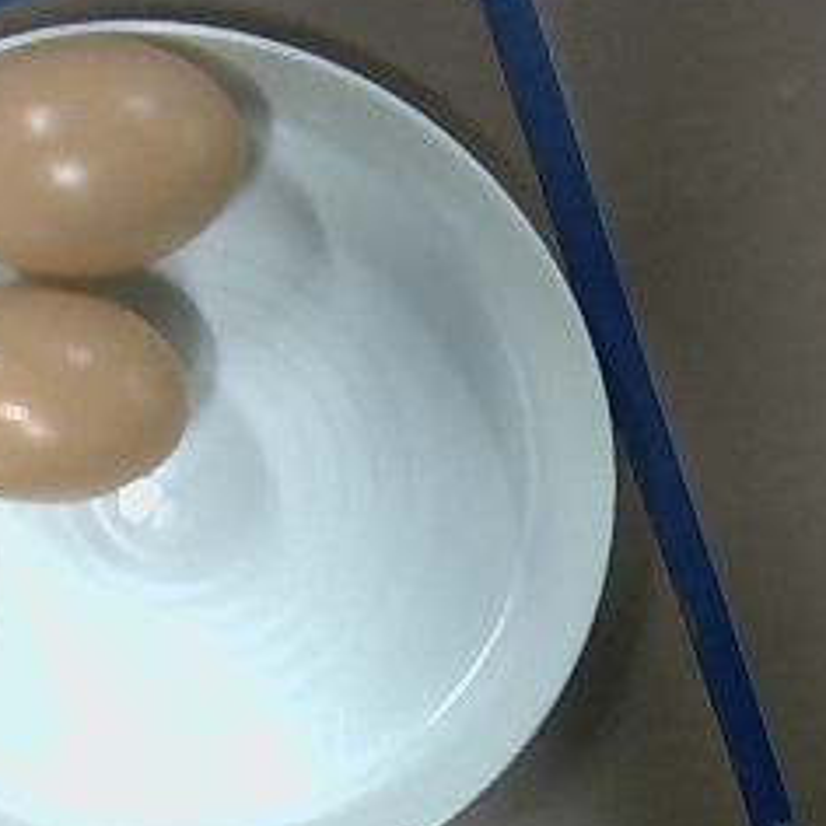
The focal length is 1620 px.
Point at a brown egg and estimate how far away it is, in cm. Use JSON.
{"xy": [78, 152], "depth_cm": 29.0}
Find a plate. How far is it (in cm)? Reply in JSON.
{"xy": [250, 666], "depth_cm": 35.2}
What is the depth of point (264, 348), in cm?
33.1
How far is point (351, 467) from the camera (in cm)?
34.0
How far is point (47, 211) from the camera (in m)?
0.295
